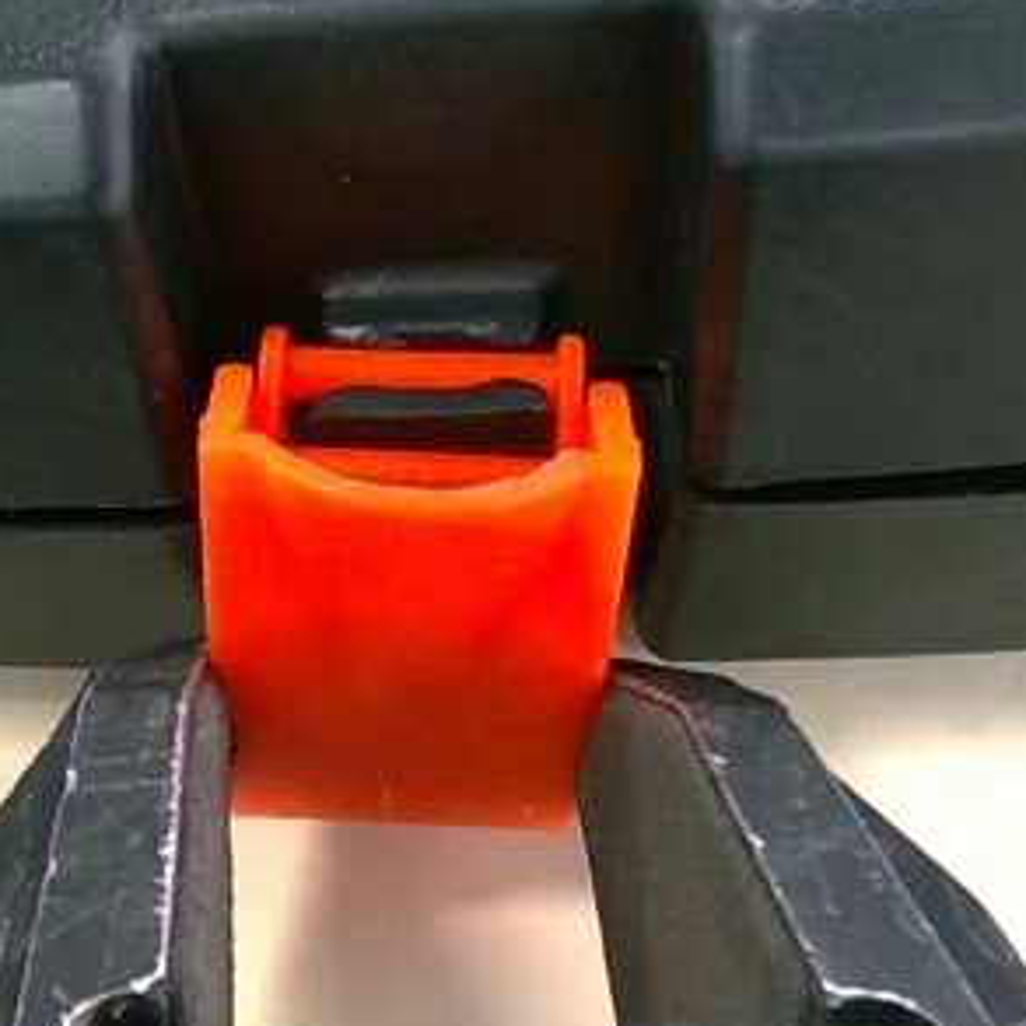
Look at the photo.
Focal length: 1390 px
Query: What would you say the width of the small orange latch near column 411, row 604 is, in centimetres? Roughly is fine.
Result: About 3 centimetres.
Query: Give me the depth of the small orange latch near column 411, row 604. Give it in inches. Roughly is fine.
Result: Roughly 4 inches from the viewpoint.
